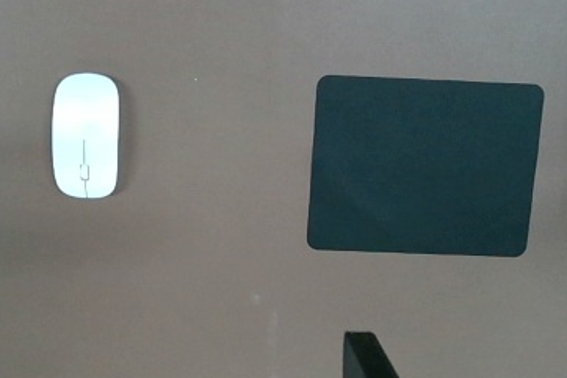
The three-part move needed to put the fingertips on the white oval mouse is 3.7 in to the left, 0.4 in up and 14.7 in forward.
